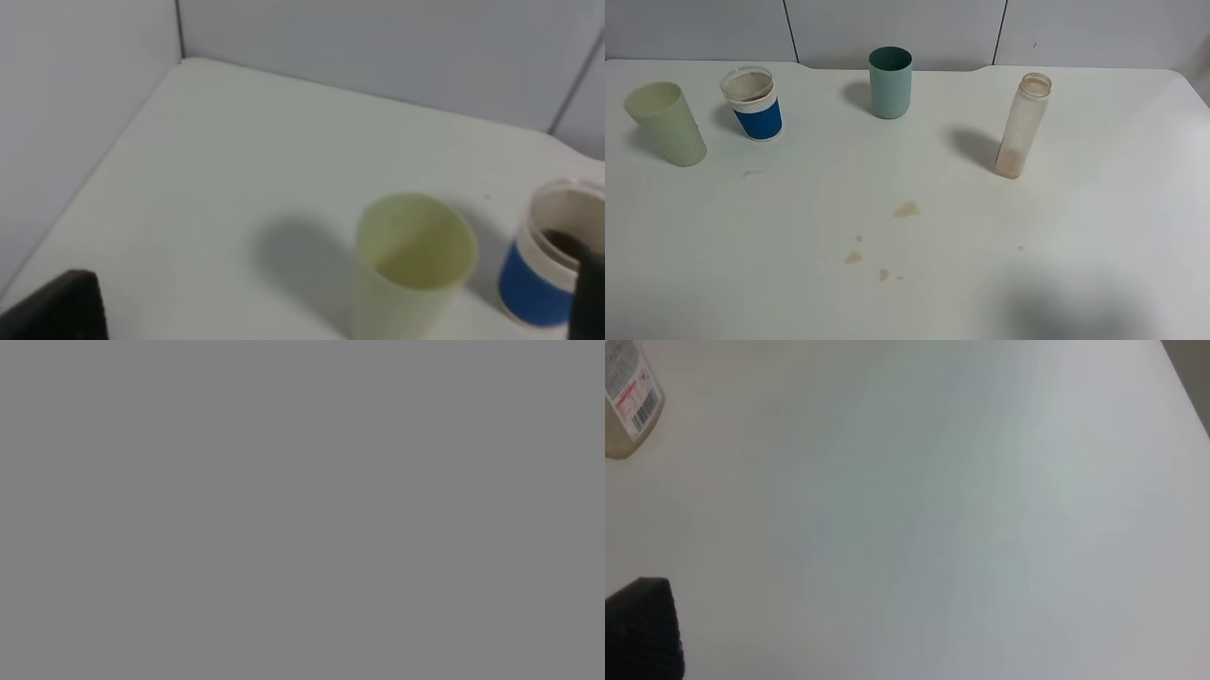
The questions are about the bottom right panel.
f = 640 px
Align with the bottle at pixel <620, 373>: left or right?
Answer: Going by the photo, left.
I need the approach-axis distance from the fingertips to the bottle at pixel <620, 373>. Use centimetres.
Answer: Close to 28.1 cm.
